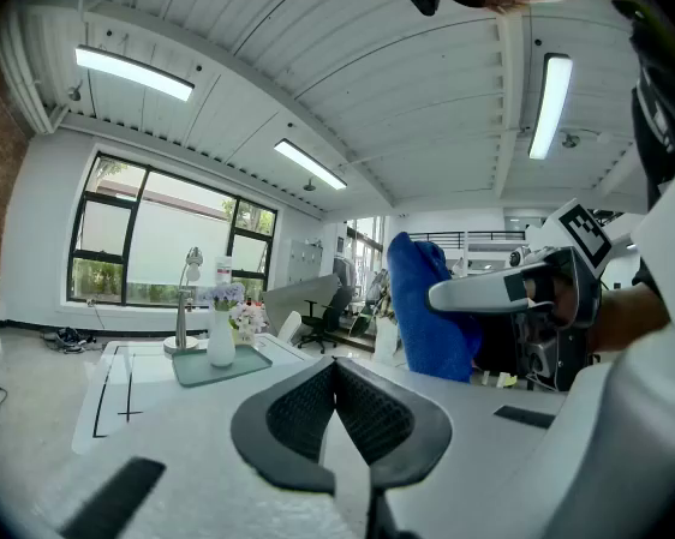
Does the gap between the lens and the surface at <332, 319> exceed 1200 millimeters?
yes
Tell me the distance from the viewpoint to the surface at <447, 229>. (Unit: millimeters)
Around 7302 millimeters.
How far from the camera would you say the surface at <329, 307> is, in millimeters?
About 2950 millimeters.
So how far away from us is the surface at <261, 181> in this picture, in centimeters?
317.4 centimeters or so.
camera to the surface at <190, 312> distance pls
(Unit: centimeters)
236.0 centimeters or so.
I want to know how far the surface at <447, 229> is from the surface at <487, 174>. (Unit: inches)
I'd say 225.9 inches.
